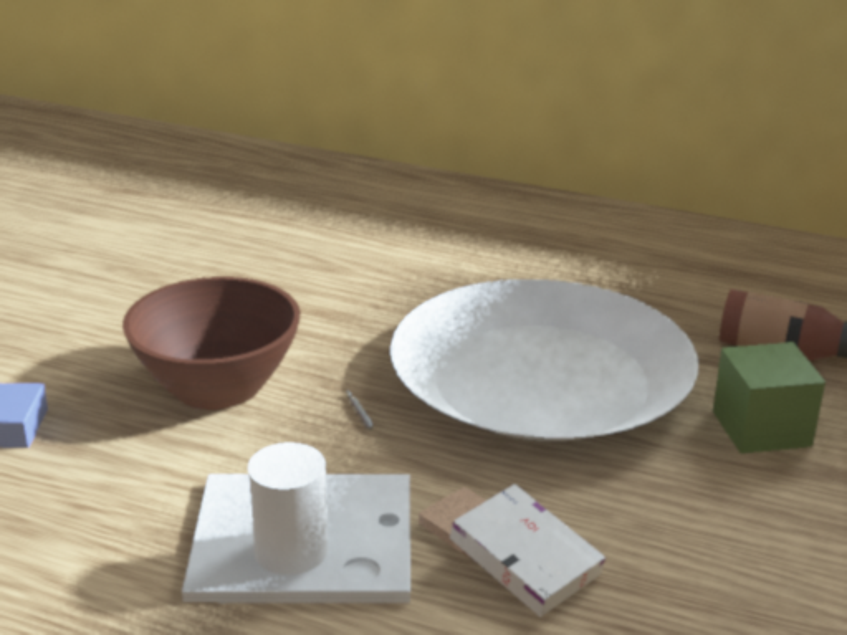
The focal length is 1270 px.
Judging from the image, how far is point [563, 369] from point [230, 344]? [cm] 26.8
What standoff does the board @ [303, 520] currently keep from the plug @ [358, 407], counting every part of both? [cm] 6.4
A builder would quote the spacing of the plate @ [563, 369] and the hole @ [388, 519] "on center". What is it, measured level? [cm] 22.0
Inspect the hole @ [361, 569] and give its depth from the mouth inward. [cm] 0.3
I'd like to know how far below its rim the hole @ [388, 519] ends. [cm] 0.6
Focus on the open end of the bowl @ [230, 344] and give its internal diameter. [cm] 12.5
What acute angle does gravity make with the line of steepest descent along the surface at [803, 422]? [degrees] 0
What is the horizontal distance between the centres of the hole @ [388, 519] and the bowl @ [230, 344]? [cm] 22.4
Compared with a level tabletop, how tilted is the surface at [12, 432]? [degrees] 90
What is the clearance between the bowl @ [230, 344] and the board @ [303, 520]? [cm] 7.6
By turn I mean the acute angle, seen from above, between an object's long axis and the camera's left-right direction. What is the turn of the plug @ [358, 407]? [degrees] 68
